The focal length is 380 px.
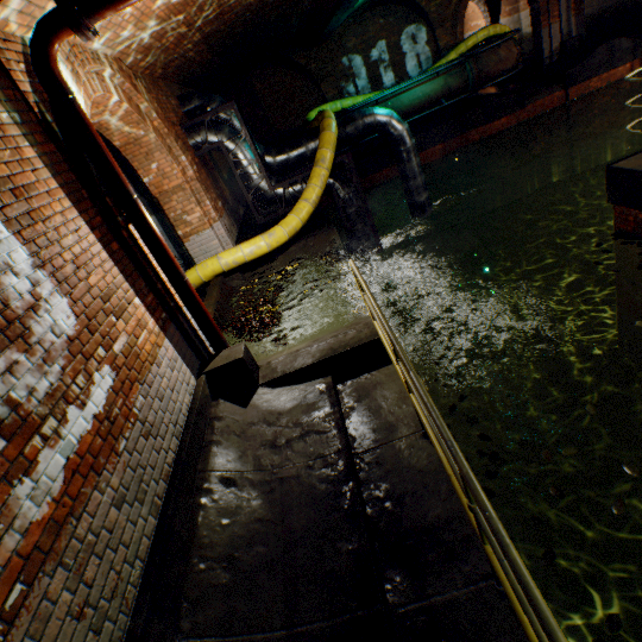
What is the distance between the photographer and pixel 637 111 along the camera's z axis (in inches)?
613

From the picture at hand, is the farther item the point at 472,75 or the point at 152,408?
the point at 472,75

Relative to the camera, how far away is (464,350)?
38.7ft

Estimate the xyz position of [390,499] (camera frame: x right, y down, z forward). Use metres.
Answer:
(0.56, 1.44, 3.18)

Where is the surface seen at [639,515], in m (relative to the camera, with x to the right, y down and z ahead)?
(5.42, 3.30, 6.83)

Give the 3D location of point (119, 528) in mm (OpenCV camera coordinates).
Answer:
(-1353, 1385, 2578)

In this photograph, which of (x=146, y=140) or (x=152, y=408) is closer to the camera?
(x=152, y=408)

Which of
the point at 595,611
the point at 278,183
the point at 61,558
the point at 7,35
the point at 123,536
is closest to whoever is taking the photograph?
the point at 61,558

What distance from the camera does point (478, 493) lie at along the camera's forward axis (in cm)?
161

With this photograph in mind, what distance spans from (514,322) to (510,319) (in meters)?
0.25

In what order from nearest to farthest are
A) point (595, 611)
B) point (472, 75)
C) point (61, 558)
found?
point (61, 558)
point (595, 611)
point (472, 75)

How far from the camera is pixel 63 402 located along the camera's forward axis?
8.18ft

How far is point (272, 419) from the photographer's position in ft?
13.8

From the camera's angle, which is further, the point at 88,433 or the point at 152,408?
the point at 152,408

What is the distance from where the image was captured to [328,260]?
312 inches

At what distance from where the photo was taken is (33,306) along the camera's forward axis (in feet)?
8.31

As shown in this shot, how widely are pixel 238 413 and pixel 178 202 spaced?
497 cm

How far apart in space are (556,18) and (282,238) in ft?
55.2

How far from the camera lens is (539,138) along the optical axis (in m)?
15.8

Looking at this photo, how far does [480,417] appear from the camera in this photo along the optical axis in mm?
9460

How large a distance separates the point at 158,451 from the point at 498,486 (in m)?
7.01

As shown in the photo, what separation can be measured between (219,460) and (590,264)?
13.9 metres

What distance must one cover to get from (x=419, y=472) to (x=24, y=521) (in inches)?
106
